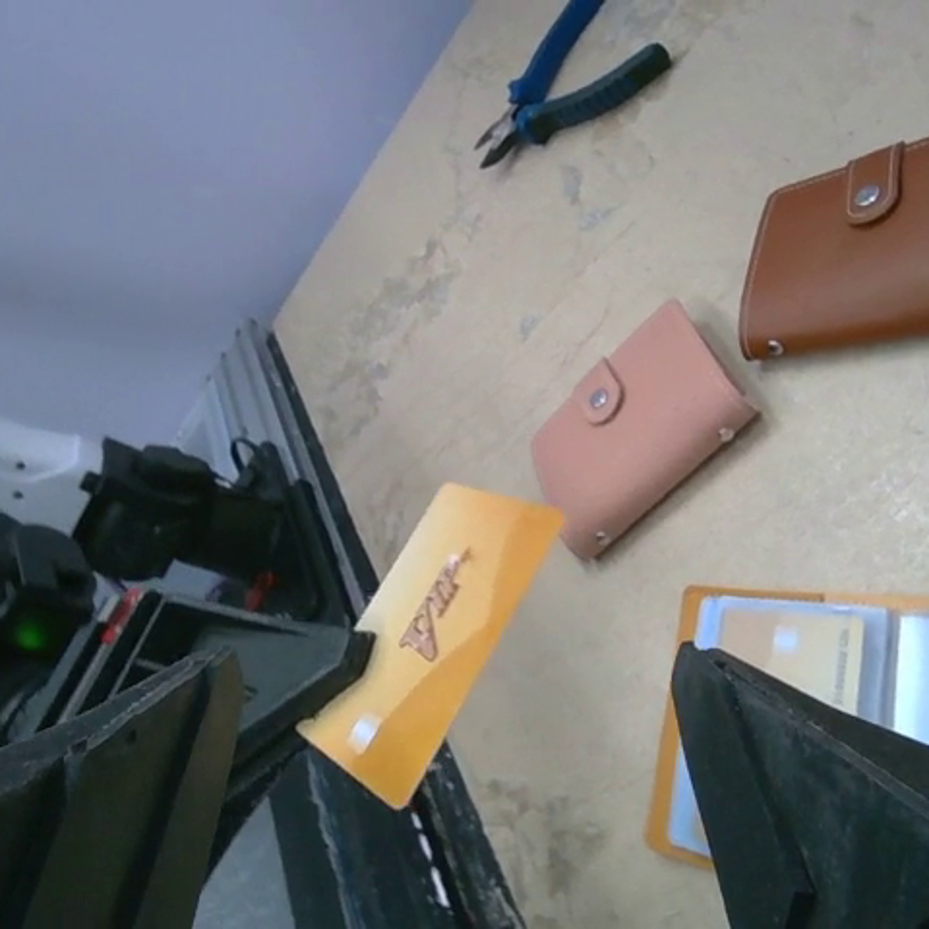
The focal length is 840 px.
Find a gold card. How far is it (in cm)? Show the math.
Location: (457, 581)
Edges: (348, 773), (504, 497)
Span in the image = sqrt((504 - 348)^2 + (773 - 497)^2) = 317 px
Physical span: about 8.5 cm
Distance = focal length * physical span / span in the image = 840 * 8.5 / 317 = 22.5 cm
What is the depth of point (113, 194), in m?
0.726
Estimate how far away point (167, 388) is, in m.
0.855
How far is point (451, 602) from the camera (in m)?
0.230
